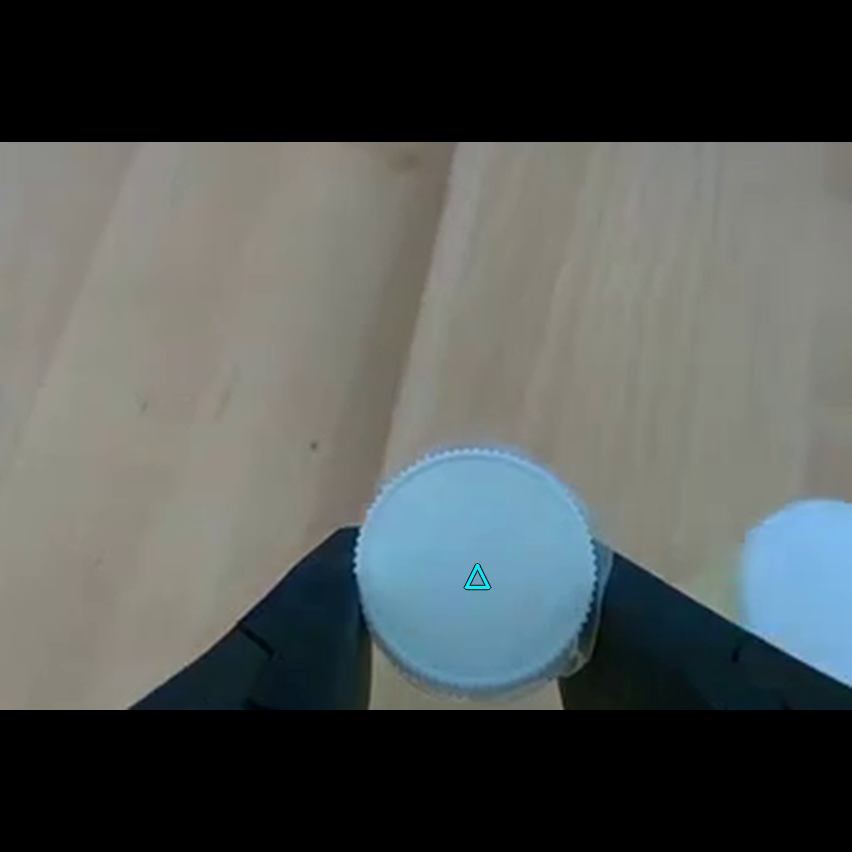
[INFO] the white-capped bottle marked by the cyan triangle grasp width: 1 inch
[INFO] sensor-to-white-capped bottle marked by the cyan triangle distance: 4 inches
